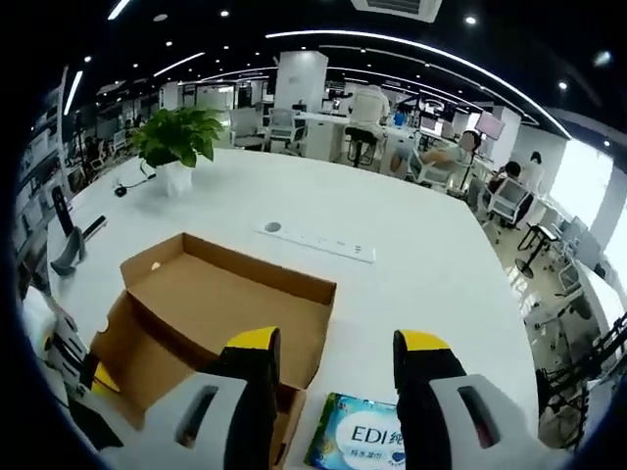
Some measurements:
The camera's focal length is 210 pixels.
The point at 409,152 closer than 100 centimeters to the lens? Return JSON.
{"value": false}
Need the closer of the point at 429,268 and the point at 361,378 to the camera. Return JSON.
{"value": "point at 361,378"}
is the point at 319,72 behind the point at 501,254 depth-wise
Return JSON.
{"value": true}
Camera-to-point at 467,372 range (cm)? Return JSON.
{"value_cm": 24.7}
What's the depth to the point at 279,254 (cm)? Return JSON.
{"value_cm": 42.7}
